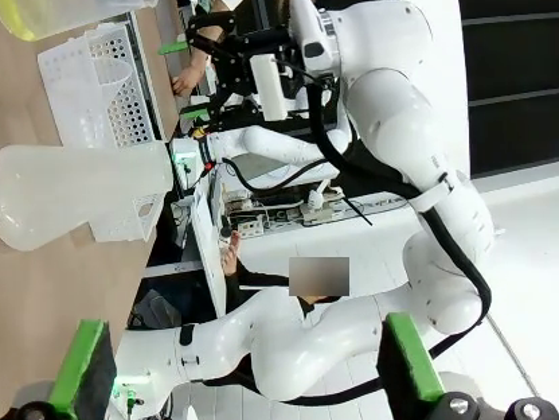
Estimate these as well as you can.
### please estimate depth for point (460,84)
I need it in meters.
4.270 m

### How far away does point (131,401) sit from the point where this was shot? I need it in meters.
0.867 m

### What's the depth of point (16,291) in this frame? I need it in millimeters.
410 mm

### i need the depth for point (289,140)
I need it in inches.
78.6 in

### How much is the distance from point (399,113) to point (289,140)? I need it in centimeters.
146.7 cm

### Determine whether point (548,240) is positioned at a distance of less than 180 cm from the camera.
nope

